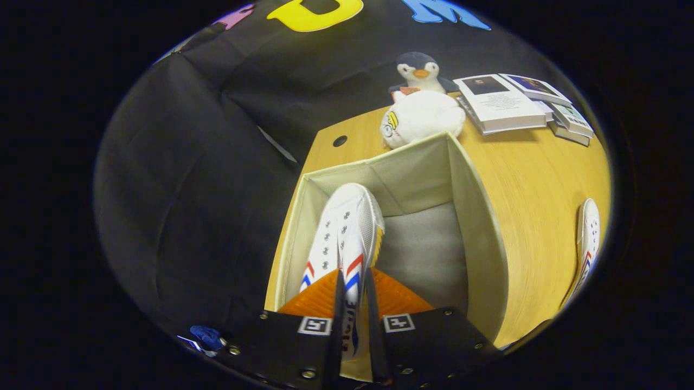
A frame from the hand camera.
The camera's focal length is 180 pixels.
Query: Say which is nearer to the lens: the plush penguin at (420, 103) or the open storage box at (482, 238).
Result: open storage box
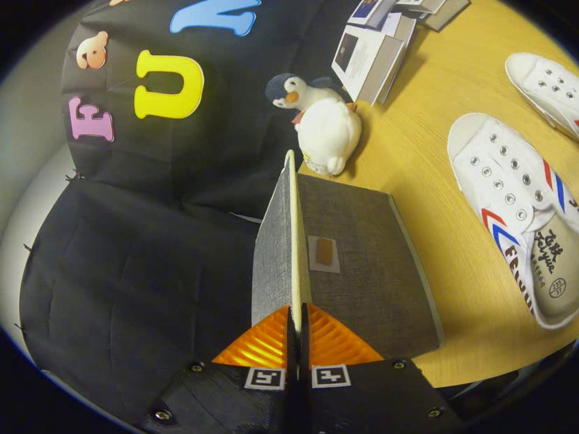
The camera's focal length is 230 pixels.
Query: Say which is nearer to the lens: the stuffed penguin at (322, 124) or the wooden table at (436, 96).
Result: wooden table
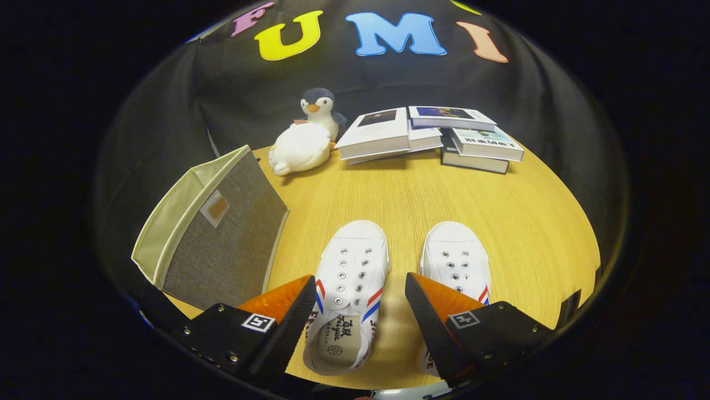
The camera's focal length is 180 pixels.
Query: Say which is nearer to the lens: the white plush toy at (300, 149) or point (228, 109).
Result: white plush toy at (300, 149)
